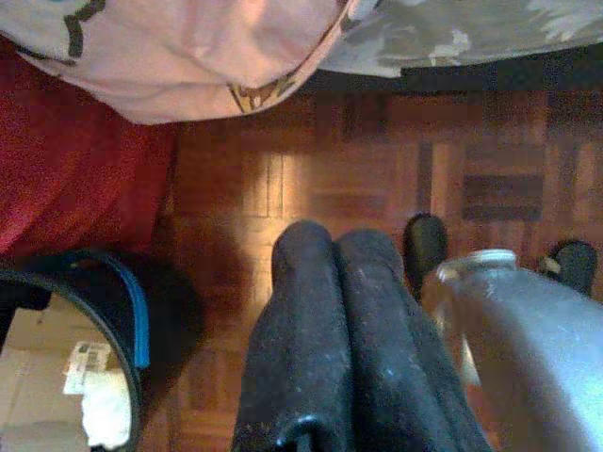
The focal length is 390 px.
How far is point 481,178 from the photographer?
62.8 centimetres

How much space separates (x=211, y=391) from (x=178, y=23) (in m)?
0.672

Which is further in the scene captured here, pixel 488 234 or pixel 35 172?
pixel 488 234

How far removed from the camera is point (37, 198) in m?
0.410

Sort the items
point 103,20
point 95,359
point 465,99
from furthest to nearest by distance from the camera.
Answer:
point 465,99, point 95,359, point 103,20

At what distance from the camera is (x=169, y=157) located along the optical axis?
0.625 meters

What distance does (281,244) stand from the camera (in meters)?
0.093

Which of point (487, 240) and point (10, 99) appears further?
point (487, 240)

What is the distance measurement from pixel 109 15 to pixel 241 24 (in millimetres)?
107

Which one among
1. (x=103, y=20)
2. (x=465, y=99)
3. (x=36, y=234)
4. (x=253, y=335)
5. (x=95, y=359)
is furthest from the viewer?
(x=465, y=99)

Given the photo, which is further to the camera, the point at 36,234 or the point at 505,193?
the point at 505,193

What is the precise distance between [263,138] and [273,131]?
0.072 ft

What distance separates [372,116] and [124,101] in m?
0.386

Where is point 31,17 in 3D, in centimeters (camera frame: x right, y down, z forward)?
(-21.1, -16.1, 28.7)

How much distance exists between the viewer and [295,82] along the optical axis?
1.014 ft

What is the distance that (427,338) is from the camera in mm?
62

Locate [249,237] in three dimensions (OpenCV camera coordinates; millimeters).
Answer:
(-102, 21, 689)

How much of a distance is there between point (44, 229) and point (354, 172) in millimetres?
452

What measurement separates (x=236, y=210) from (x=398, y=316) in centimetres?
63.9

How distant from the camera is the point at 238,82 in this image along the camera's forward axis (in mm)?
323

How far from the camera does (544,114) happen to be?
24.07 inches

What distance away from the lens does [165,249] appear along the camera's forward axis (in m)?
0.708

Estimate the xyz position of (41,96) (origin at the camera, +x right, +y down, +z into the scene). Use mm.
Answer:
(-274, -135, 388)
